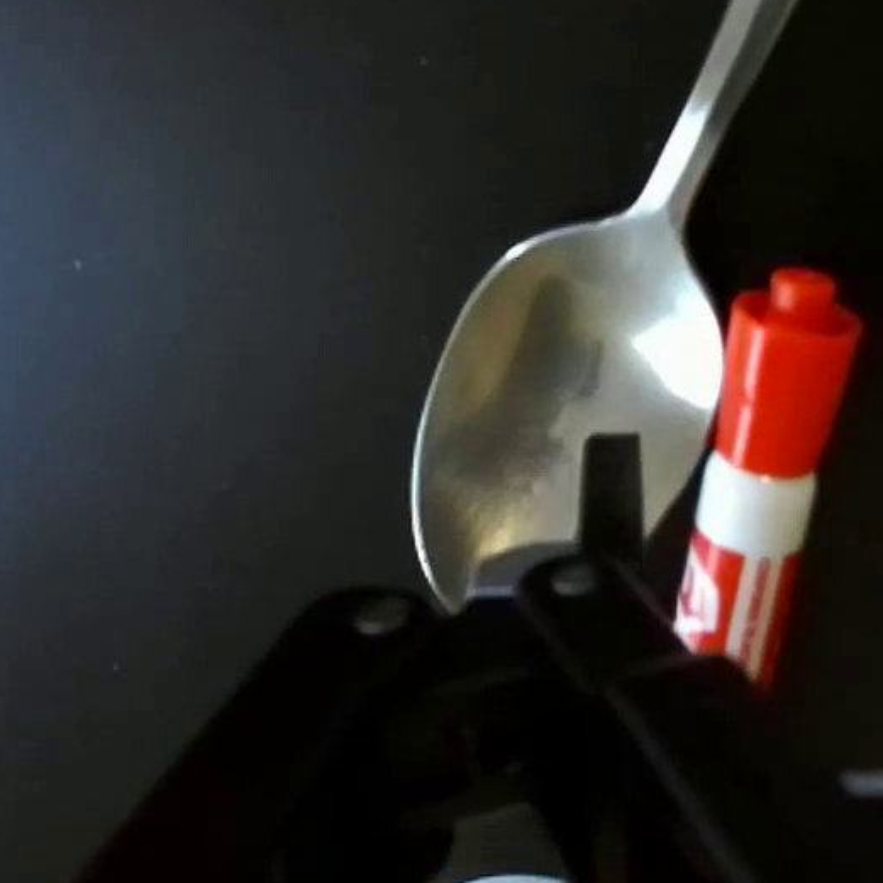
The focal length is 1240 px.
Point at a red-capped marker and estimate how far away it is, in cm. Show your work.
Location: (792, 329)
Opposite edges: (710, 458), (814, 484)
Size in the image = √((814 - 710)² + (484 - 458)²) = 107 px
Actual size ≈ 1.5 cm
Depth = focal length · actual size / size in the image = 1240 · 1.5 / 107 = 17.4 cm
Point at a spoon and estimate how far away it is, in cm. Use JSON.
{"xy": [582, 355], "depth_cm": 18.5}
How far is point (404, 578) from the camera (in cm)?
21.3
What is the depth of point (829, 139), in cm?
17.5
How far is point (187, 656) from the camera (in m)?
0.227
